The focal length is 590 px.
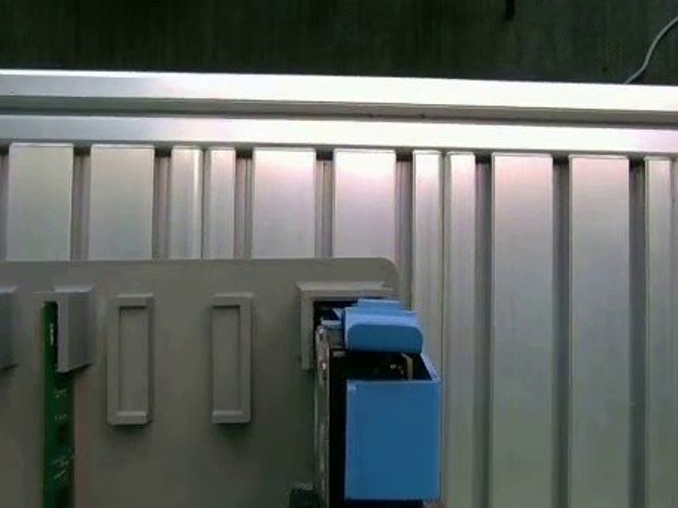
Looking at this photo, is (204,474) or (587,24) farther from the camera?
(587,24)

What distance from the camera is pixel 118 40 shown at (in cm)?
111.6

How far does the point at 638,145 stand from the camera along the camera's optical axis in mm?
304

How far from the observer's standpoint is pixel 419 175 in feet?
0.978

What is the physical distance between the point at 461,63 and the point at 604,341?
3.124 ft

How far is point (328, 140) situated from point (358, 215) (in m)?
0.040

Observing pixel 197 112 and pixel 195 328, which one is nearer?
pixel 195 328

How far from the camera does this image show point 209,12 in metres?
1.129

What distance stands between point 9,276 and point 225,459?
13.4cm

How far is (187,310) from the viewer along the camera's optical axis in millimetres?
276

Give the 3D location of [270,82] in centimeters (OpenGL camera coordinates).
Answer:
(-3.4, 8.5, -29.5)

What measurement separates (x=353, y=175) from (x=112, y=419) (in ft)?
0.533

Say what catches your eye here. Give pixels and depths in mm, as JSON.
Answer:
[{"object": "green memory stick", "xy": [49, 464], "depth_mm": 252}, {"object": "disk", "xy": [382, 422], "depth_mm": 124}]

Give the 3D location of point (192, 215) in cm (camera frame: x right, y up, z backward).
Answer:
(-7.2, 1.9, -29.0)

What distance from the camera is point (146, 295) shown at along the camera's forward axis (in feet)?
0.897

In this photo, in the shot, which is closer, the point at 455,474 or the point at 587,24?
the point at 455,474

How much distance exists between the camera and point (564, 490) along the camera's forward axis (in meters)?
0.295

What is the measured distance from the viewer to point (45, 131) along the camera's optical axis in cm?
28.7
